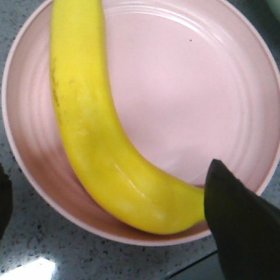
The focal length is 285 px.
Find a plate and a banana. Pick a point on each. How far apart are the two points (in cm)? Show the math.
Plate: pixel (192, 99), depth: about 22.4 cm
Banana: pixel (86, 116), depth: about 17.0 cm
Gap in the image plane: about 7.9 cm
Depth gap = 22.4 - 17.0 = 5.4 cm
Straight-line distance = sqrt(gap in the image plane^2 + depth gap^2) = sqrt(7.9^2 + 5.4^2) = 9.6 cm
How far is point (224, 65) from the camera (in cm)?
23.2
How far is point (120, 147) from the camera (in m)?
0.170
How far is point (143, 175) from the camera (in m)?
0.168
